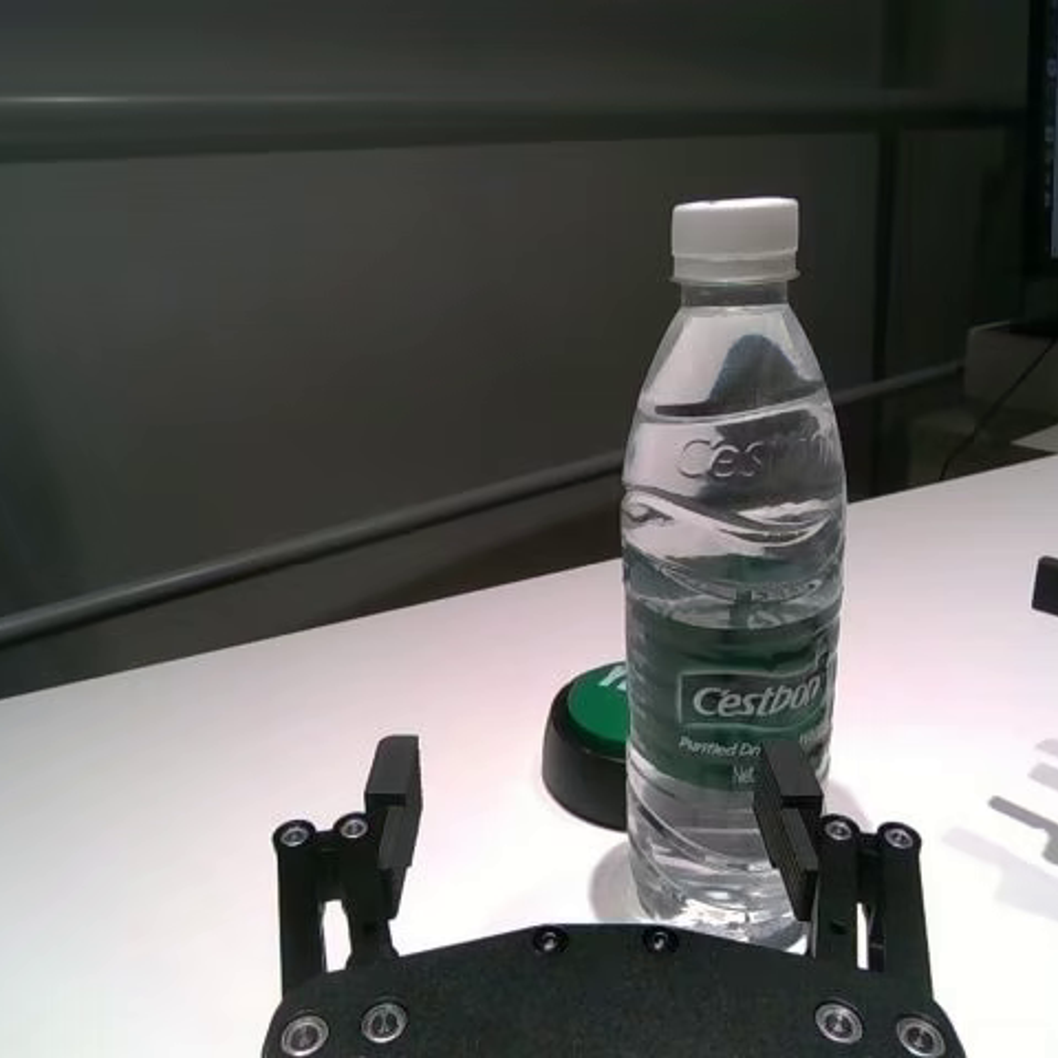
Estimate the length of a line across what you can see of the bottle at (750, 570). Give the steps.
True size: about 6.2 cm
Opposite edges: (624, 565), (840, 575)
Size in pixels = sqrt((840 - 624)^2 + (575 - 565)^2) = 216 px
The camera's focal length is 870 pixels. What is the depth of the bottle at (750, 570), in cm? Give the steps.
Depth = focal length * true size / size in pixels = 870 * 6.2 / 216 = 25.0 cm
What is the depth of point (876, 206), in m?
1.277
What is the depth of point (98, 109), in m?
0.606
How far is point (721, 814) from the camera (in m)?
0.267
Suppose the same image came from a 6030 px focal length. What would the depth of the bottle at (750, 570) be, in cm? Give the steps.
Depth = focal length * true size / size in pixels = 6030 * 6.2 / 216 = 173.1 cm
